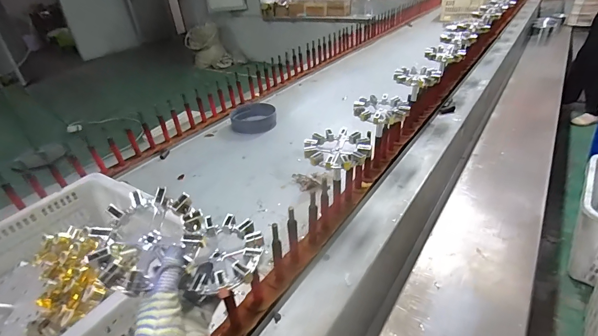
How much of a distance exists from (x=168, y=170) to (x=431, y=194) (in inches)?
29.88

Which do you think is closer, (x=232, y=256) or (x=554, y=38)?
(x=232, y=256)

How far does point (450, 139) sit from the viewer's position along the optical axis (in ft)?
3.195

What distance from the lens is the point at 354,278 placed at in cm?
59.6

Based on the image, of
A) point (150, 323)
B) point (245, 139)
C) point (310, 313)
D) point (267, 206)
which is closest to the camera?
point (150, 323)

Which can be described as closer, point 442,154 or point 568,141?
point 442,154

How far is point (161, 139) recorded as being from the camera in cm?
108.4

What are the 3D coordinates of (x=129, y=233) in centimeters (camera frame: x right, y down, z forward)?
(-20.5, 8.0, 40.1)

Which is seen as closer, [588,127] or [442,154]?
[442,154]

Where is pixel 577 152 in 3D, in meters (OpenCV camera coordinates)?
(1.737, -0.099, 2.060)

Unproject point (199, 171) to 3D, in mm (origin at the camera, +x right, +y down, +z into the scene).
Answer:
(-289, 10, 960)

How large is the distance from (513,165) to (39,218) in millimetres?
1337

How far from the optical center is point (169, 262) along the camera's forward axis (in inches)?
13.45

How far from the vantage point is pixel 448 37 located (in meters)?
1.183

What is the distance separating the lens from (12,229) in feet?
2.057

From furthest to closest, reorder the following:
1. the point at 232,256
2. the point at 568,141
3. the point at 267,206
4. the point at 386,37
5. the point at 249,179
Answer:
the point at 568,141
the point at 386,37
the point at 249,179
the point at 267,206
the point at 232,256

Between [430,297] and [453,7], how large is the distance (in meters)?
2.037

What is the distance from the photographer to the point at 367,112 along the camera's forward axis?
0.734 metres

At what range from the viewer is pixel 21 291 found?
47.7 cm

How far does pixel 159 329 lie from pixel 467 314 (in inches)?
25.82

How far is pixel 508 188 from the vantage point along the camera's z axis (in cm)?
104.3

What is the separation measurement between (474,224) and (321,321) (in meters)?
0.606

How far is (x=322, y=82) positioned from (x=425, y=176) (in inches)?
29.13
